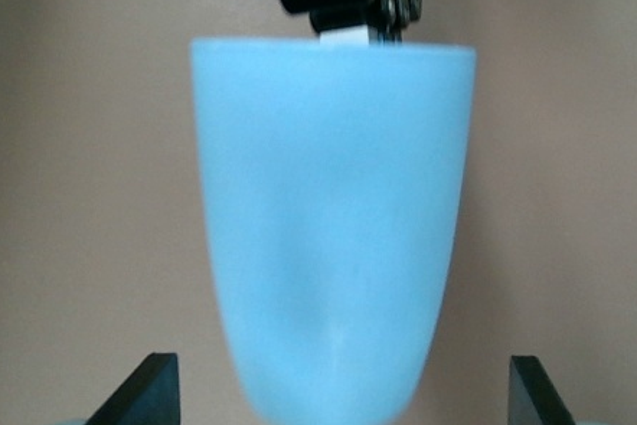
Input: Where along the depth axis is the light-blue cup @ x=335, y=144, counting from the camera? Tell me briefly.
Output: The light-blue cup sits about 19.1 cm away.
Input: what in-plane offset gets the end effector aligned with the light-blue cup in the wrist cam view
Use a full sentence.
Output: 0.6 cm to the left and 6.3 cm up should do it.
